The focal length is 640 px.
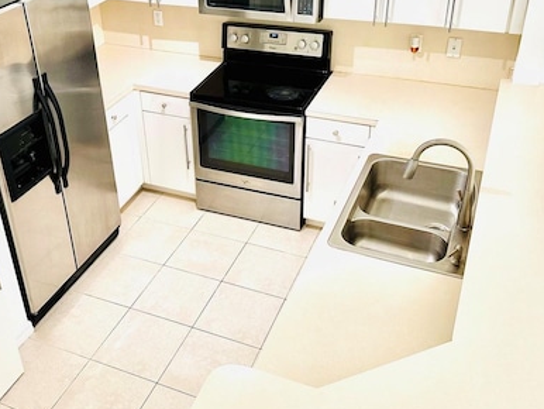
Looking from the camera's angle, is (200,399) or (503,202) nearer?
(200,399)

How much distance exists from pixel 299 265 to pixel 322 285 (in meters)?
1.46

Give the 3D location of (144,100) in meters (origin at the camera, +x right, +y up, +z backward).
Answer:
(-0.76, 0.62, -3.72)

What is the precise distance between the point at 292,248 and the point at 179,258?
65cm

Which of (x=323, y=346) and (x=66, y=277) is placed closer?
(x=323, y=346)

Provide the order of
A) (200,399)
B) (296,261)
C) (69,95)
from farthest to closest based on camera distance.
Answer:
(296,261), (69,95), (200,399)

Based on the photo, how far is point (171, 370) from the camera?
117 inches

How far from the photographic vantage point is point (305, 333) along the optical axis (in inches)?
77.2

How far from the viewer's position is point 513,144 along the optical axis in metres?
2.49

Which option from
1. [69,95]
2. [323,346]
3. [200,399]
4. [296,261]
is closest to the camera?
[200,399]

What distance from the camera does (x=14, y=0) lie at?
249cm

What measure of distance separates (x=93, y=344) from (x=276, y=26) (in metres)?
2.06

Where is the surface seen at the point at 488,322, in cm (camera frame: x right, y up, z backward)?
(52, -28, -162)

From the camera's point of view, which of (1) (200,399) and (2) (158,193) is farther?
(2) (158,193)

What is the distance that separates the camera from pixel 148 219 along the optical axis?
3941mm

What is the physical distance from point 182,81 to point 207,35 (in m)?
0.43

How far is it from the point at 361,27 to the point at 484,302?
2314 millimetres

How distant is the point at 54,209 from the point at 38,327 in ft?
2.02

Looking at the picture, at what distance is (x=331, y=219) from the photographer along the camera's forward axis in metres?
2.46

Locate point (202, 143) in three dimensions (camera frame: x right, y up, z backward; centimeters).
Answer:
(-41, 36, -373)

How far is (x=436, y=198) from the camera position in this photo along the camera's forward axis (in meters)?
2.77

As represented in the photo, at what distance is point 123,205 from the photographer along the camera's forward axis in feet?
12.9

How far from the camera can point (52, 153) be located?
2.87 m
